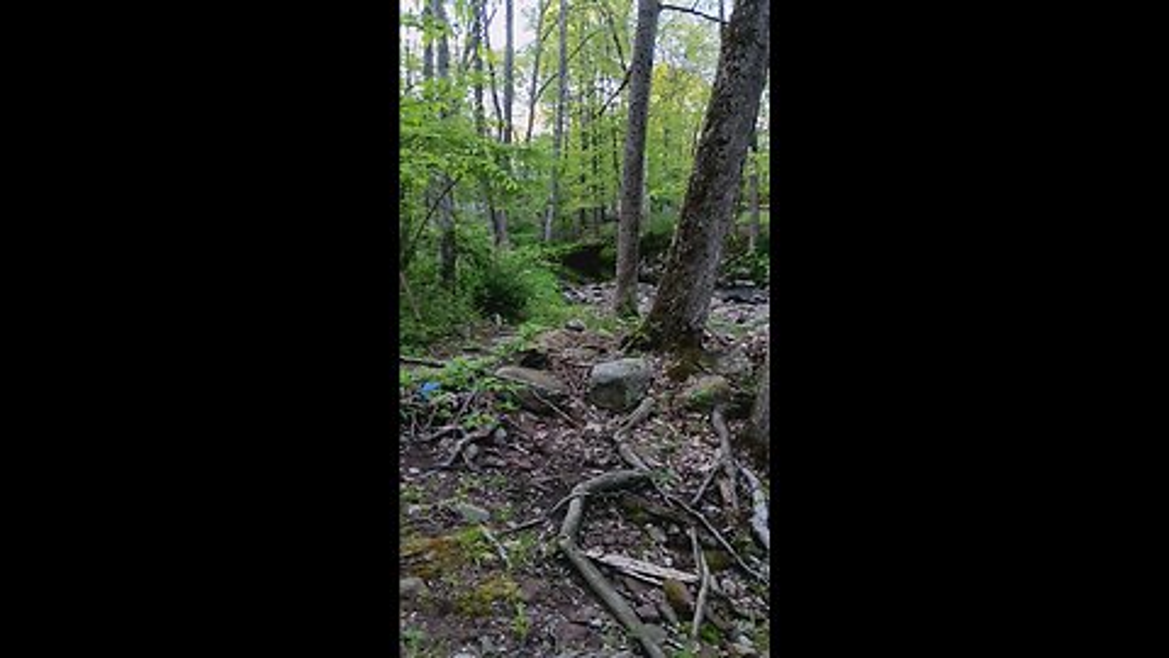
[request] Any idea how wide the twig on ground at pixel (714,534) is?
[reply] 0.03 meters
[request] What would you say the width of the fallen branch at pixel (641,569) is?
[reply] 0.06 meters
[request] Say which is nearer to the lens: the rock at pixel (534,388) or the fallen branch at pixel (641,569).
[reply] The fallen branch
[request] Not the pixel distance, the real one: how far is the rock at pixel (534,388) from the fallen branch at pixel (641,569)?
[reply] 1.59 meters
